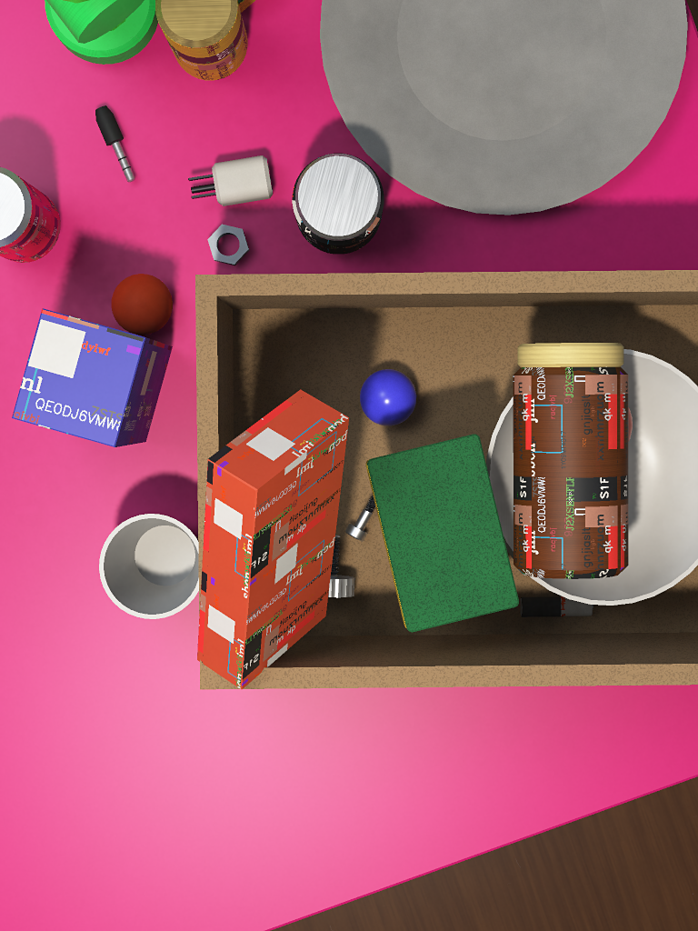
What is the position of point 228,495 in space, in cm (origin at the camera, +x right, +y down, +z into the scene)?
(-6.9, 1.7, 111.5)

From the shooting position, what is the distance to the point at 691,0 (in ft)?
7.198

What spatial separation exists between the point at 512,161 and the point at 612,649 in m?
0.351

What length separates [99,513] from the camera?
1.390 meters

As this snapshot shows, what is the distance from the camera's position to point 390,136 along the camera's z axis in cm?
136.7

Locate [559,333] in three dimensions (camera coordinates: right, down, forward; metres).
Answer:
(0.150, -0.094, 1.384)

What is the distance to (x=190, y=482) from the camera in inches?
54.71

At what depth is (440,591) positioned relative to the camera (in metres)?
1.249

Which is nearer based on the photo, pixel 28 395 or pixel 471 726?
pixel 28 395

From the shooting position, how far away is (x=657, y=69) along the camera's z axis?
1.364 meters

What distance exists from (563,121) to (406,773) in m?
0.477

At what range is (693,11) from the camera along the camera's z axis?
2194mm

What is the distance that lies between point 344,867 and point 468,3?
62.2 centimetres

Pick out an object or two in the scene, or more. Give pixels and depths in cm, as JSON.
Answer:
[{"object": "jar", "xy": [338, 203], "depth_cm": 128.1}, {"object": "plug", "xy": [114, 138], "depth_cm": 136.9}]

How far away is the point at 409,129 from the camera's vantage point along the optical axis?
1372 mm

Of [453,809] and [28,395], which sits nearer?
[28,395]

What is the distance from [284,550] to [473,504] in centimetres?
14.9
